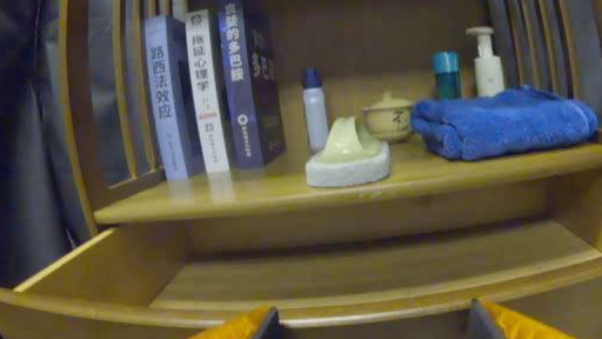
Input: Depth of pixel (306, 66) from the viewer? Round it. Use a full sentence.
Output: The estimated depth of pixel (306, 66) from the camera is 65cm.
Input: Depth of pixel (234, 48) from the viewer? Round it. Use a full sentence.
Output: The estimated depth of pixel (234, 48) from the camera is 50cm.
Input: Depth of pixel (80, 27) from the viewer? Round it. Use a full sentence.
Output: The estimated depth of pixel (80, 27) from the camera is 34cm.
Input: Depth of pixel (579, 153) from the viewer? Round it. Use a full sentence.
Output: The estimated depth of pixel (579, 153) from the camera is 30cm.
